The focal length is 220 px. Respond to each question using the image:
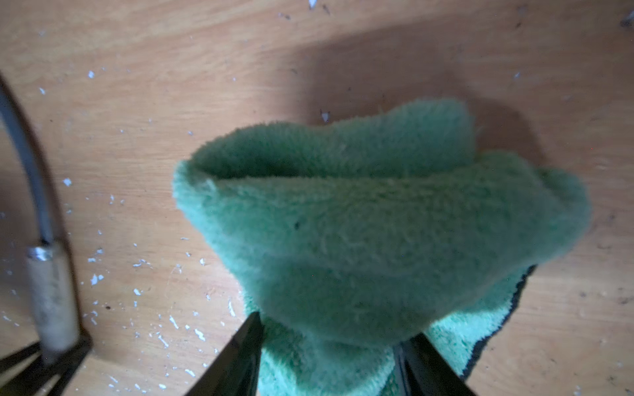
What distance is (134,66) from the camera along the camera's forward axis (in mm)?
124

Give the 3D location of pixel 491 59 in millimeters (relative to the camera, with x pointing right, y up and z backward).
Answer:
(65, 48, -84)

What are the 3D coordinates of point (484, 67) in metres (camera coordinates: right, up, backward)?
(0.063, 0.046, -0.085)

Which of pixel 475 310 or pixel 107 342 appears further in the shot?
pixel 107 342

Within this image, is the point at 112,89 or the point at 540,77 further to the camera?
the point at 112,89

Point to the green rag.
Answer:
(377, 223)

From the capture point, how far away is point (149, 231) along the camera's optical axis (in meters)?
0.157

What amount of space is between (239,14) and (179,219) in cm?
11.7

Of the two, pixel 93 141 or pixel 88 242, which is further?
pixel 88 242

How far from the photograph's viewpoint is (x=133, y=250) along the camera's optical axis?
168 mm

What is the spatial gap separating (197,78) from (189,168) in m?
0.071

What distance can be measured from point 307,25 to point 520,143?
99mm

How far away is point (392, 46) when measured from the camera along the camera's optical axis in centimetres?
9.1

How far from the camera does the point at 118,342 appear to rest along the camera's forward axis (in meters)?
0.211

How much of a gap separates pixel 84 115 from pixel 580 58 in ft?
0.829

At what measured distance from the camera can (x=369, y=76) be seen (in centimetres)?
9.6

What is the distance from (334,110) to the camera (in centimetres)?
10.3

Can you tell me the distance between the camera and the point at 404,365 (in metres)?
0.080
